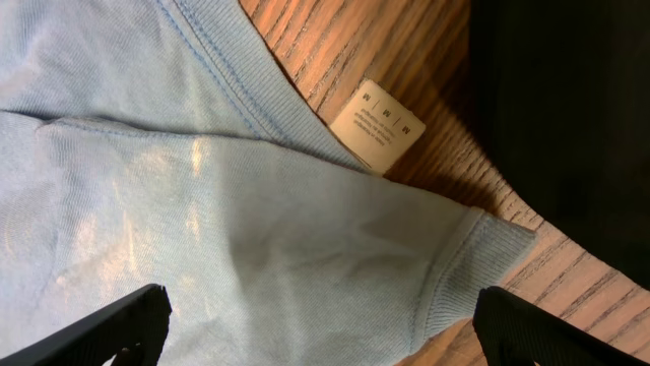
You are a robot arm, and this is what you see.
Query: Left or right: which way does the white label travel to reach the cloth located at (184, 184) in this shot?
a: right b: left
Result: b
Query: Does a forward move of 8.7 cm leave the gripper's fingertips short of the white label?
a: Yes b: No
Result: b
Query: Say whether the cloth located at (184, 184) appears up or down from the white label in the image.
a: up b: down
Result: b
